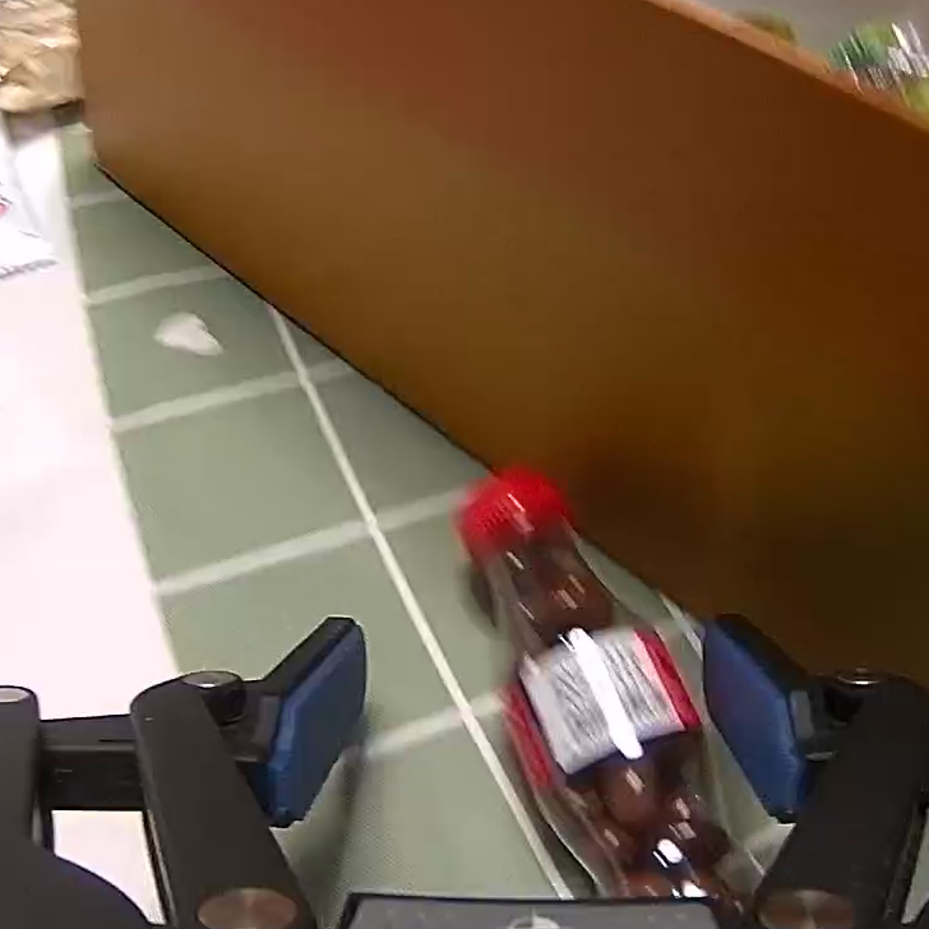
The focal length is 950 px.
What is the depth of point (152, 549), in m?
0.18
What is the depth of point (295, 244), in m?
0.22
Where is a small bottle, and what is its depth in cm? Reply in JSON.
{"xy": [601, 719], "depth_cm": 13.9}
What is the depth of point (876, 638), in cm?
16.3
